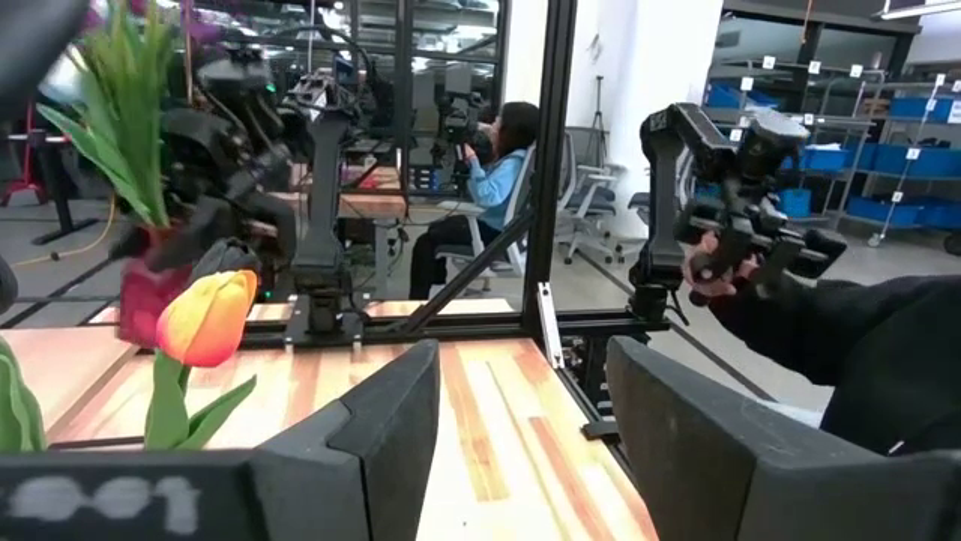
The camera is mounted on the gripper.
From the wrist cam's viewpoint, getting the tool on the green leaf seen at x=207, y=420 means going down.
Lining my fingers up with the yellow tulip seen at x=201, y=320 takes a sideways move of 12.9 centimeters to the left.
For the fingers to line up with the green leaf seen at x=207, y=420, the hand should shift 15.6 centimeters to the left.
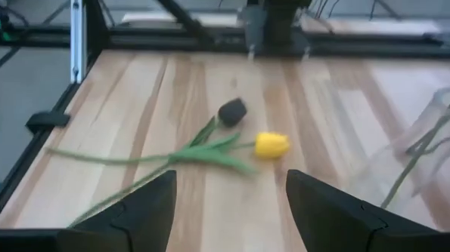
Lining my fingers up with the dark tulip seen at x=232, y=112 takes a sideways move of 2.3 centimeters to the right.
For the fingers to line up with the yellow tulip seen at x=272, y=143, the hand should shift 7.0 centimeters to the right.
